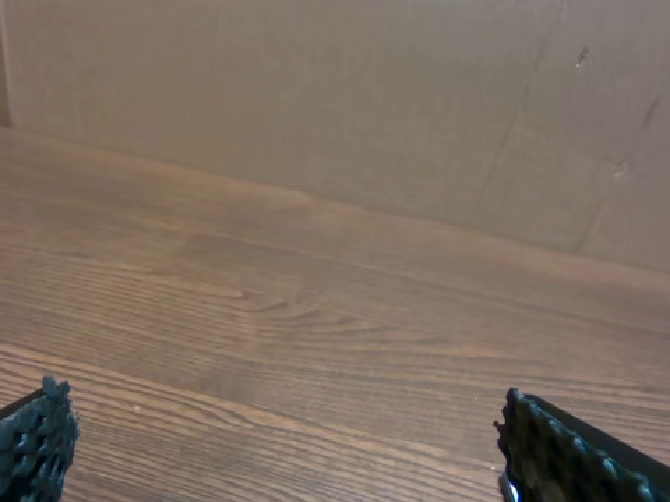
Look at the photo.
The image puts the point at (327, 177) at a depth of 61.4 centimetres.
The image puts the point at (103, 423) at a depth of 26.2 centimetres.
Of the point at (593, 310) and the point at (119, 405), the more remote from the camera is the point at (593, 310).
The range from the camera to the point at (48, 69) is 57.3 centimetres.
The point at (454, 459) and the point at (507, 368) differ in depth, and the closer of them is the point at (454, 459).
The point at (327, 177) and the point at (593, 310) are 34.6 centimetres apart.
